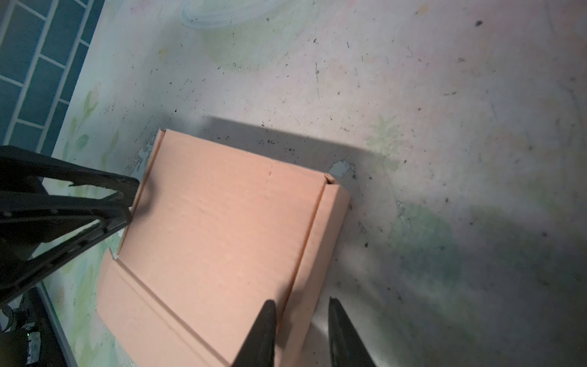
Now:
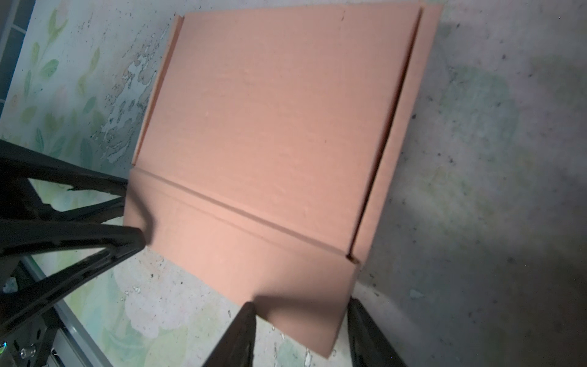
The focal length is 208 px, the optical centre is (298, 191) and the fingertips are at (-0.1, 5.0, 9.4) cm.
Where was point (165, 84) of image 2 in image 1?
[145, 191]
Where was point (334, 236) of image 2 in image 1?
out of view
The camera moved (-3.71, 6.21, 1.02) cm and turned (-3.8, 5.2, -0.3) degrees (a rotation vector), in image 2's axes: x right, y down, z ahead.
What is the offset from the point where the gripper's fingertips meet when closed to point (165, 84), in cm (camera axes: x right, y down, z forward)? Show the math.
Same point in image 1: (145, 191)
Lens distortion: small
Without the rotation = (145, 191) rotated by (3.8, -5.2, 0.3) degrees = (113, 176)
Shift in y = 176 − 84 = 92 px
Pixels from centre = 176 − 191 = -15 px
Depth = (focal length × move down − pixels from centre × move ahead) / shift = (208 × 6.21 − (-15) × 1.02) / 92 = (1291.68 − (-15.3)) / 92 = 1306.98 / 92 = 14.2 cm
Right of the camera ≈ -9.1 cm
Down from the camera ≈ -6.9 cm
Offset = (right, down, depth) − fingertips = (-9.1, -6.9, 14.2) − (-0.1, 5.0, 9.4) = (-9.0, -11.9, 4.8) cm
If I closed now, would that point be between the fingertips? no
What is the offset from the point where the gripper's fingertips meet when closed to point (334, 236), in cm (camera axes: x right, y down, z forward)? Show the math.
Same point in image 1: out of view, so can't triangulate
Depth by eye ≈ 8.4 cm
Right of the camera = (x − centre x) × depth / focal length = (334 − 298) × 8.4 / 208 = 1.5 cm
Down from the camera = (y − centre y) × depth / focal length = (236 − 191) × 8.4 / 208 = 1.8 cm
Offset = (right, down, depth) − fingertips = (1.5, 1.8, 8.4) − (-0.1, 5.0, 9.4) = (1.6, -3.2, -1.0) cm
If I closed now, would that point be between the fingertips? no
